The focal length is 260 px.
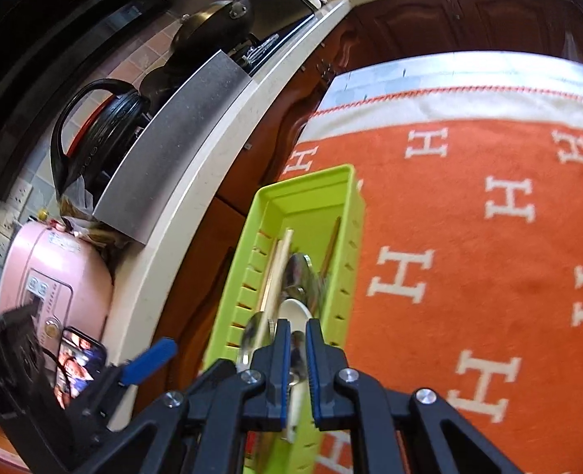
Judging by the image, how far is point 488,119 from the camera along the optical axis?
0.190 metres

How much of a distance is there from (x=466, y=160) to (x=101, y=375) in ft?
1.232

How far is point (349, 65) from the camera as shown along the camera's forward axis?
567 millimetres

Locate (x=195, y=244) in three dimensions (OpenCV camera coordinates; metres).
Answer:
(-0.130, 0.009, 0.328)

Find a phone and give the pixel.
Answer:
(79, 364)

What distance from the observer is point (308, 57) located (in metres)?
0.447

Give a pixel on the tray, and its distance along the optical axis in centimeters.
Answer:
[244, 265], 25.2 centimeters

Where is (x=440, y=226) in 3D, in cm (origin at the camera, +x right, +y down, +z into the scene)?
(12.2, -1.1, 18.3)

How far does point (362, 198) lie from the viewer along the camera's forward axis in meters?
0.247

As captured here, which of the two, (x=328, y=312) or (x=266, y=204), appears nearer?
(x=328, y=312)

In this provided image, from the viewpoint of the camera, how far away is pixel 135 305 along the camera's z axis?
0.814ft

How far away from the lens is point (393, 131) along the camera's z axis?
0.267 metres

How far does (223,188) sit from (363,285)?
242 millimetres

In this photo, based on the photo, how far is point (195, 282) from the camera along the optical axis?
1.086 feet

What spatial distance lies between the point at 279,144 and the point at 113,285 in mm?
381

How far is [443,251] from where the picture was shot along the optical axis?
0.173m

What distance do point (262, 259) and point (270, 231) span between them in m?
0.034

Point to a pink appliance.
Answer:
[54, 273]

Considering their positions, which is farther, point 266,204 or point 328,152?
point 328,152

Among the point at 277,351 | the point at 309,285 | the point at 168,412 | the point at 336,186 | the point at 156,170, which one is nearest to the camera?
the point at 168,412
